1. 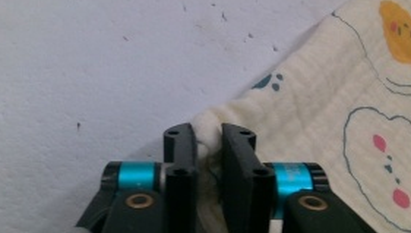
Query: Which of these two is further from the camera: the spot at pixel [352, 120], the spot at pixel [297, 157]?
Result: the spot at pixel [352, 120]
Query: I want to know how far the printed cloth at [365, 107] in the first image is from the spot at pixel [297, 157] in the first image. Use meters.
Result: 0.053 m
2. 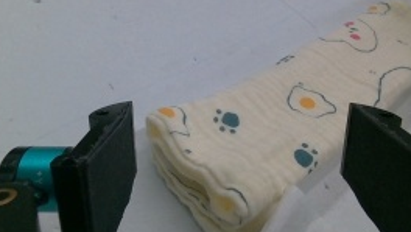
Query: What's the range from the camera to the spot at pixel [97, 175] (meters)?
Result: 0.074 m
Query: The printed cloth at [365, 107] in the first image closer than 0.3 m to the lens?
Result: yes
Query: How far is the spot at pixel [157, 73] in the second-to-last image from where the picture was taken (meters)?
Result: 0.134 m
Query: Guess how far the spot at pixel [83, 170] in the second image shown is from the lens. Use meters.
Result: 0.069 m
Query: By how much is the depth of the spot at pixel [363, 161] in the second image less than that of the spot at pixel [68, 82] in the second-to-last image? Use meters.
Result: 0.025 m
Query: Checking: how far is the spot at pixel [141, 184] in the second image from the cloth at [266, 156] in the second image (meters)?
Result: 0.068 m
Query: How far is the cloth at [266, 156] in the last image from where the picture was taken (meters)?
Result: 0.171 m
